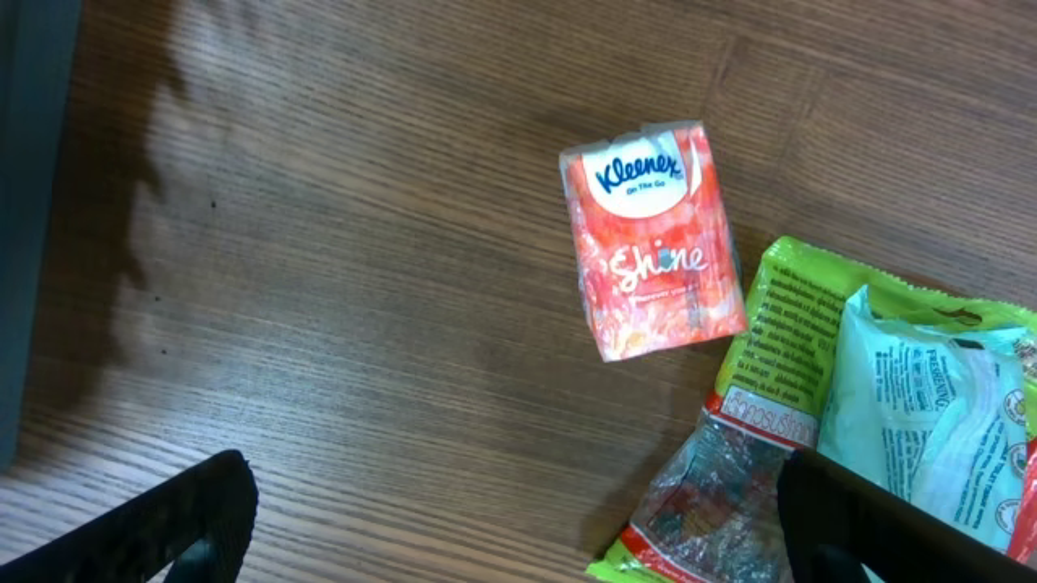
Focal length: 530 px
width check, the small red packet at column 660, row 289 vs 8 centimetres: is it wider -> No.
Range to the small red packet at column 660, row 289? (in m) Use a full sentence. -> The small red packet at column 660, row 289 lies at roughly 0.180 metres from the camera.
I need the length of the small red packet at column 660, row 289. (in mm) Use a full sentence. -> From one end to the other, the small red packet at column 660, row 289 is roughly 74 millimetres.
